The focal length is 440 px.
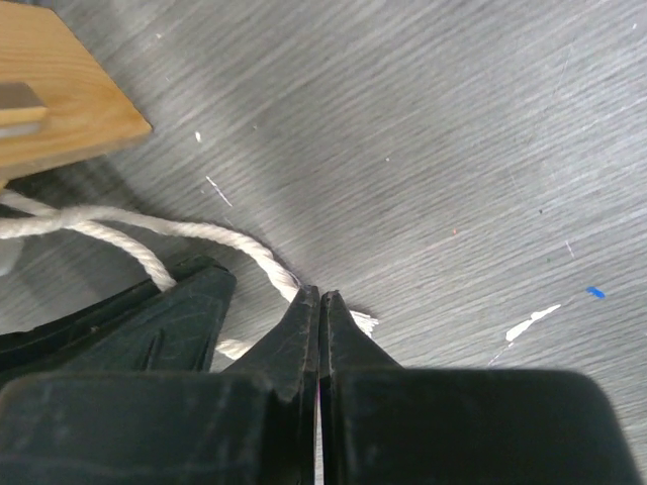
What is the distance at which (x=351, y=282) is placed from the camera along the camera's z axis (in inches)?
7.85

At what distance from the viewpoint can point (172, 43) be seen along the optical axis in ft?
0.581

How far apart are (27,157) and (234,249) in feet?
0.303

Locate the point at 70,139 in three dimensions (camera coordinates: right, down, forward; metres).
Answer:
(-0.085, -0.035, 0.148)

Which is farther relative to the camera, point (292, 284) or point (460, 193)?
point (292, 284)

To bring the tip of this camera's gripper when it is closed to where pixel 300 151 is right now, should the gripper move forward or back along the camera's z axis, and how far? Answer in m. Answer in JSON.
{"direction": "forward", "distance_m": 0.033}

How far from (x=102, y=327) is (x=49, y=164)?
61mm

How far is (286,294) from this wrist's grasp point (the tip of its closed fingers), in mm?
55

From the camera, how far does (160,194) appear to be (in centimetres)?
20.3

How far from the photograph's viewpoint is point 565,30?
149 mm

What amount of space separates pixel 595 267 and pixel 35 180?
257 mm

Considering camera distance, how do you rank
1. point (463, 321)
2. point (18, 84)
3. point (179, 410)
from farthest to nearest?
point (463, 321) → point (18, 84) → point (179, 410)

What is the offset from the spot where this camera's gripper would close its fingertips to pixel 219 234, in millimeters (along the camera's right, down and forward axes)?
(-46, -23, 50)

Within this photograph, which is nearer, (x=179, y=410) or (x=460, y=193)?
(x=179, y=410)

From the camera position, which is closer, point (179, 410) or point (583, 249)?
point (179, 410)

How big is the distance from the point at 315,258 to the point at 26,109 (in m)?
0.118

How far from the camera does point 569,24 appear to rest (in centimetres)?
14.8

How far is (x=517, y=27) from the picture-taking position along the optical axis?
15.1 centimetres

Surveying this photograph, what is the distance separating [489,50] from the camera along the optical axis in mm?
155

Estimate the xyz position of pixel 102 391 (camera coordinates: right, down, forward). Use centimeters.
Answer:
(-1.7, 1.2, 3.4)

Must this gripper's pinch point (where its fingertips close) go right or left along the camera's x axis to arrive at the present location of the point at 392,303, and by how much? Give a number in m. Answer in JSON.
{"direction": "right", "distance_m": 0.033}

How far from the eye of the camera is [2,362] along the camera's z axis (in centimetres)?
15.8

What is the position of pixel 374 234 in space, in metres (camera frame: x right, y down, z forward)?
(0.022, -0.003, 0.189)

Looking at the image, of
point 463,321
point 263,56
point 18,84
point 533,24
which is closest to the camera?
point 18,84

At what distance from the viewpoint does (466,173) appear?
172 millimetres

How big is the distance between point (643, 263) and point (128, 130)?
0.213 meters

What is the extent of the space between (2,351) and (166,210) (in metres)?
0.084
